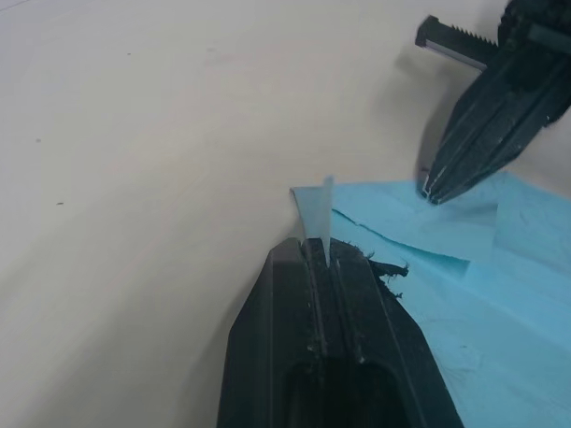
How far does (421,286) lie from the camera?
10.4cm

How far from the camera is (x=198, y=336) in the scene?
0.087 metres

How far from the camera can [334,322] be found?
0.062 meters

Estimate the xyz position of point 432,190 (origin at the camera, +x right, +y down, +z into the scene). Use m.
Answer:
(0.049, -0.008, 0.123)

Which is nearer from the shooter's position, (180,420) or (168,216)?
(180,420)

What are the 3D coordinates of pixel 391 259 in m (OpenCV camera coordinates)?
(0.031, 0.013, 0.107)

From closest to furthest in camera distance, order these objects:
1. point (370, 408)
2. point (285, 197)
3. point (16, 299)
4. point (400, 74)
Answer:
1. point (370, 408)
2. point (16, 299)
3. point (285, 197)
4. point (400, 74)

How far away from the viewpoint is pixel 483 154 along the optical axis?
0.124 metres

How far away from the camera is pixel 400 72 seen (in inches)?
6.89

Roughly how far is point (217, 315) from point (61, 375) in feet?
0.118

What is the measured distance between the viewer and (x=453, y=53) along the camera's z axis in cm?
15.0

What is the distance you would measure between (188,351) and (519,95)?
0.426 ft

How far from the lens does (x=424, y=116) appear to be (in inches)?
6.22

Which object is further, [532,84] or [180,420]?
[532,84]

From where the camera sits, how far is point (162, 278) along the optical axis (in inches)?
3.75

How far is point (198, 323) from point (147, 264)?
0.022 meters

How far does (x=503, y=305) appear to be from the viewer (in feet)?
0.332

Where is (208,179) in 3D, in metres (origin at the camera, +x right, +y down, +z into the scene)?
(-0.025, -0.011, 0.119)

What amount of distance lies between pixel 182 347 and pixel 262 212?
0.047 m

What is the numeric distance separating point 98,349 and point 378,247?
0.255ft

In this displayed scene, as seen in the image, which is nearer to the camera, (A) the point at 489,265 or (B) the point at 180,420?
(B) the point at 180,420

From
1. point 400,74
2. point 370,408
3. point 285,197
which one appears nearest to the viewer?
point 370,408

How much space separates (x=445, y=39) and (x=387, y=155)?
57 millimetres
